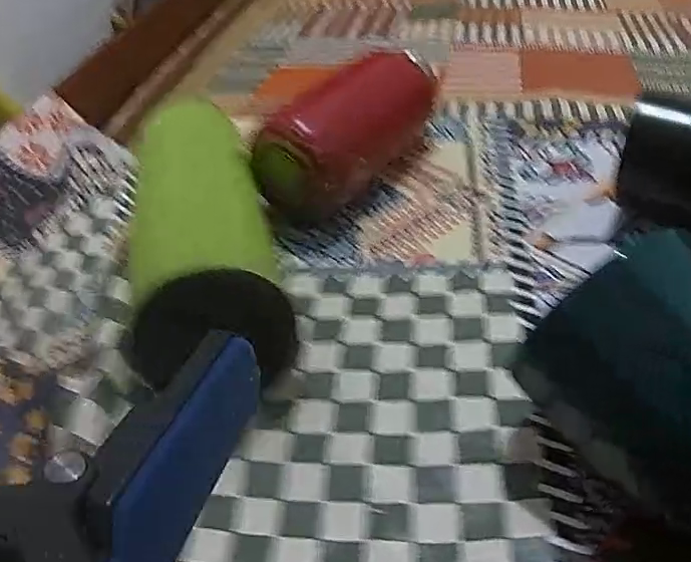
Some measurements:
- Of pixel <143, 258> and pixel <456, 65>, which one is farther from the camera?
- pixel <456, 65>
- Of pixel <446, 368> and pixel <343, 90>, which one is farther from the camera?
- pixel <343, 90>
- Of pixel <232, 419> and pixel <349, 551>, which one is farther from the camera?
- pixel <349, 551>
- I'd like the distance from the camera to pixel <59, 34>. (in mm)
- 1515mm
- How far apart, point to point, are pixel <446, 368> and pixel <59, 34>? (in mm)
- 1688mm
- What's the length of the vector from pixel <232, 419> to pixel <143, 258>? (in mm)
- 122mm
